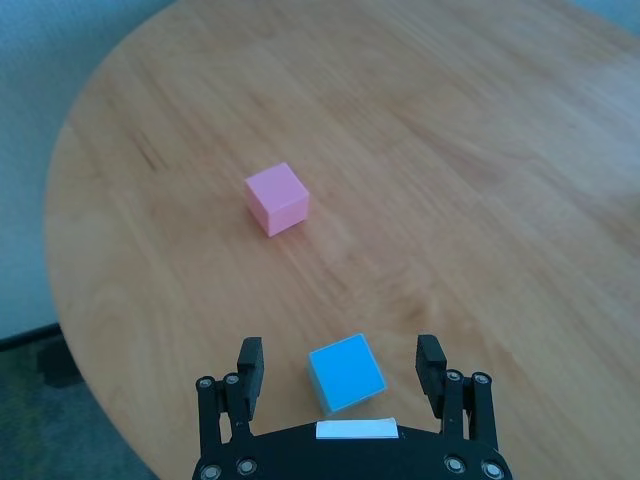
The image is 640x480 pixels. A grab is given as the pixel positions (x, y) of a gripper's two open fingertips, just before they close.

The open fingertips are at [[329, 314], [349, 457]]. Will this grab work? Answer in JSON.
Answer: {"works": true}

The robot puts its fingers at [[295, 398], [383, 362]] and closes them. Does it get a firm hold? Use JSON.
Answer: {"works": true}

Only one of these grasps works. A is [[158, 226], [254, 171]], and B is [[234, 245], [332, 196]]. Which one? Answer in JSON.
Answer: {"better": "B", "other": "misses"}

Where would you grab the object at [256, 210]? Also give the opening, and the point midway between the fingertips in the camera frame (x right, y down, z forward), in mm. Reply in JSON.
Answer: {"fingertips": [[224, 192], [328, 228]], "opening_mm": 76, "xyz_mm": [-27, -23, 267]}

